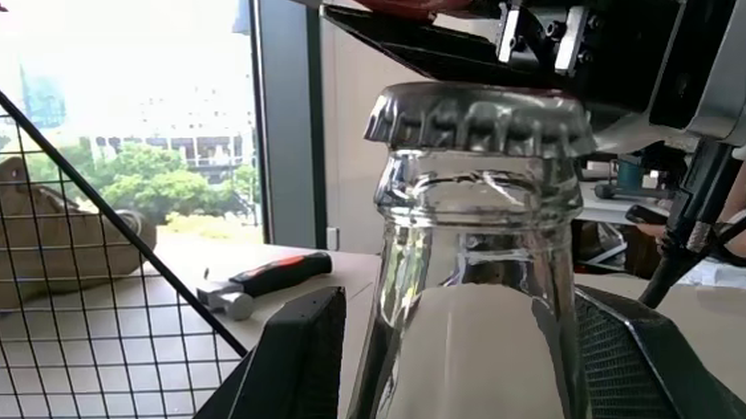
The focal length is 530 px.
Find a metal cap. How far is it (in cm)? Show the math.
Location: (421, 116)
Edge pixels: (373, 113), (588, 125)
Size in pixels = √((588 − 373)² + (125 − 113)²) = 215 px
Actual size ≈ 3.4 cm
Distance from the camera = focal length × actual size ÷ size in pixels = 530 × 3.4 ÷ 215 = 8.4 cm
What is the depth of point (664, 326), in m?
0.078
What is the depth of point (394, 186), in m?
0.083
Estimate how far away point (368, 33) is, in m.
0.139
